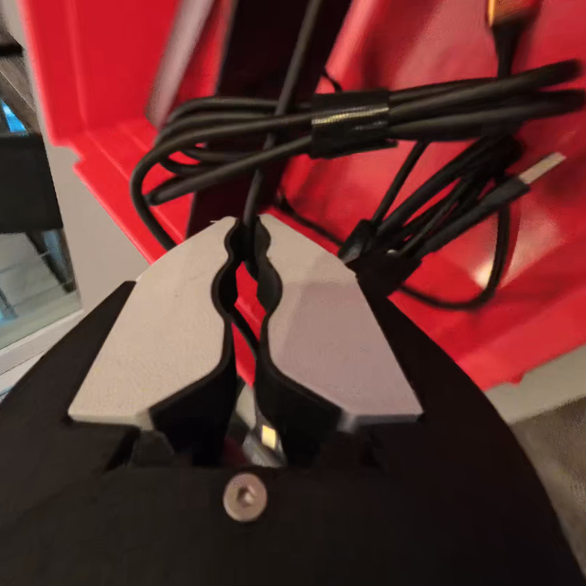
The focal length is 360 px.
Operator: What's the z-distance of the spot at 506,110 from the camera? Tell me briefly.
Robot: 93mm.
Operator: What's the z-distance of the spot at 484,198 from the camera? Tell me briefly.
Robot: 131mm.
Operator: What's the z-distance of the spot at 273,129 from the camera? Tell me briefly.
Robot: 108mm.
Operator: What's the z-distance of the spot at 427,235 from the camera? Tell me briefly.
Robot: 146mm.
